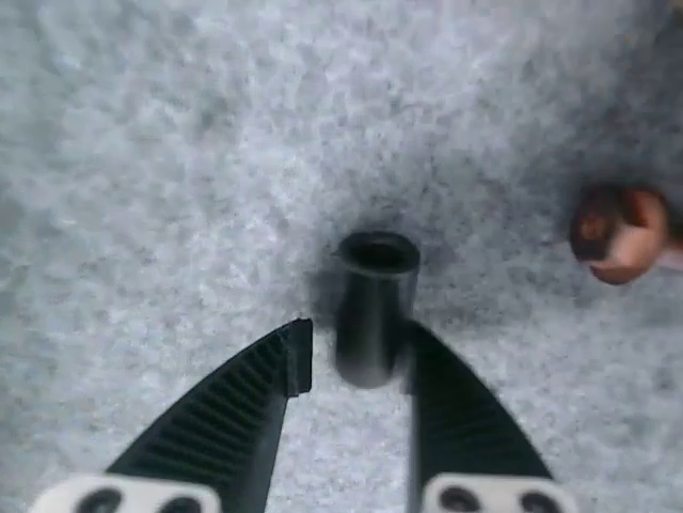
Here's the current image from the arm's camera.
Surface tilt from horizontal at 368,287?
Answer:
27°.
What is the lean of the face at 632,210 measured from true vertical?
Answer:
34°.
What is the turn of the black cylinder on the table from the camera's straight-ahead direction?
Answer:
1°.
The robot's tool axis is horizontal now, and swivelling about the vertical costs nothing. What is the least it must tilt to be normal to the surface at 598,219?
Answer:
8°.
